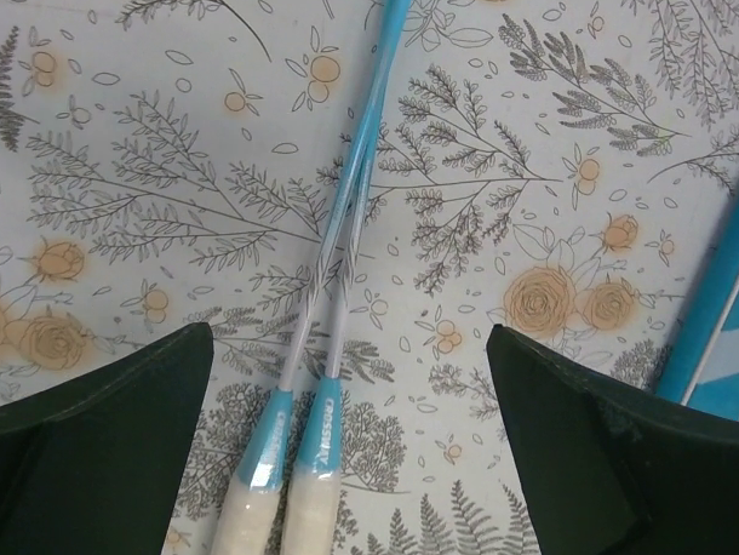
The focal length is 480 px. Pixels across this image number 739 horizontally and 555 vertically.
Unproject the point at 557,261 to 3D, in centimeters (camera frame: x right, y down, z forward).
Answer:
(9.7, -0.8, 24.8)

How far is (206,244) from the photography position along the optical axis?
0.218m

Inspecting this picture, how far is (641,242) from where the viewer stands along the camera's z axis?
0.253 meters

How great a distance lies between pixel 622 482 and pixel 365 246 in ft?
0.540

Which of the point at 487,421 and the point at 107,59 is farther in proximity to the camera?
the point at 487,421

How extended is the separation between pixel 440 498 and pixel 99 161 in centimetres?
24.5

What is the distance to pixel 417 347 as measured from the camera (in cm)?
24.6

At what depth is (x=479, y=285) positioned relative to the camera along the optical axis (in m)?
0.244

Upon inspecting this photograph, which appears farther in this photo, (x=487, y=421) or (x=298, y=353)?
(x=487, y=421)

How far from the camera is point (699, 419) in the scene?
81 mm

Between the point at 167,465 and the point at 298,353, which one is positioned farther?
the point at 298,353

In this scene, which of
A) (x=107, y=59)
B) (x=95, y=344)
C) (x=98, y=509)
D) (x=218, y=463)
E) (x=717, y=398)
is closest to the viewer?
(x=98, y=509)

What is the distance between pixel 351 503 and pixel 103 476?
0.196m

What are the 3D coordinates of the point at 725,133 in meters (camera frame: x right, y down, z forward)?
(0.183, -0.074, 0.248)

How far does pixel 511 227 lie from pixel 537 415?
0.461 ft

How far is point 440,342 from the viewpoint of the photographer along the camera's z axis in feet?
0.810

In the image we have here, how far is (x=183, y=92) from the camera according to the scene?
0.204 meters

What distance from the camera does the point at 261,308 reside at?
0.229 metres

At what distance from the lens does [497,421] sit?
0.262 m

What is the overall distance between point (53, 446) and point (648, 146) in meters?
0.272

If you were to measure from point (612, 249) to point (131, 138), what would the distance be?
24.1cm

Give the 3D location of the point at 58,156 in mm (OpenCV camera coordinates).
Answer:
(-135, -52, 201)

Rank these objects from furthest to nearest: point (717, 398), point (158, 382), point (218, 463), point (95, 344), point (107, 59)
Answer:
point (717, 398)
point (218, 463)
point (95, 344)
point (107, 59)
point (158, 382)
